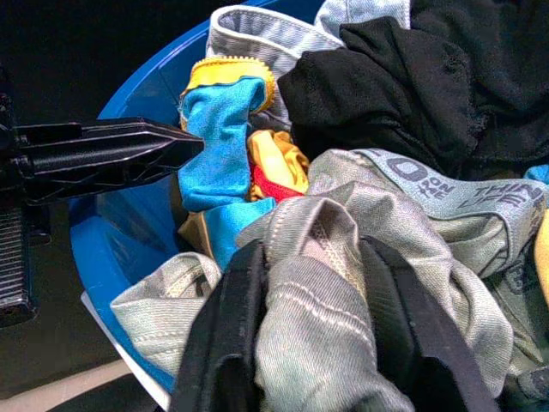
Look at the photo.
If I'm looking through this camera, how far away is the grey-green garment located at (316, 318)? About 0.071m
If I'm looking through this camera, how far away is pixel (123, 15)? About 0.277m
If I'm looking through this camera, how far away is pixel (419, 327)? About 0.070m
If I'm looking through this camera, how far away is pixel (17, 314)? About 0.118m
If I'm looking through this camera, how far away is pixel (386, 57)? About 0.188m
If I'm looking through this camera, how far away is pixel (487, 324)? About 0.104m
